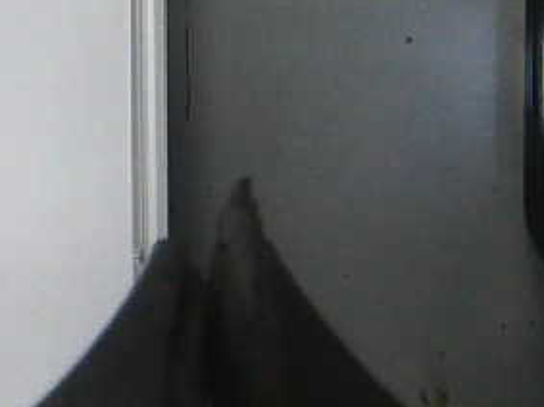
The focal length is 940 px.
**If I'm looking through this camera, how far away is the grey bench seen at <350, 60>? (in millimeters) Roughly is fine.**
1020 mm

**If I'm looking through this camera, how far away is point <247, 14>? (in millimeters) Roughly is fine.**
1032 mm

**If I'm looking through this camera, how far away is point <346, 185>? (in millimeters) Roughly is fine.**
1041 mm

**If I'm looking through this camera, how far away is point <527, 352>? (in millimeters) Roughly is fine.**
1033 mm

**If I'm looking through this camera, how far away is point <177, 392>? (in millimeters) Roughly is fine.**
87 mm

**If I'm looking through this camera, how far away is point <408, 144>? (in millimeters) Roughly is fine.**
1023 mm

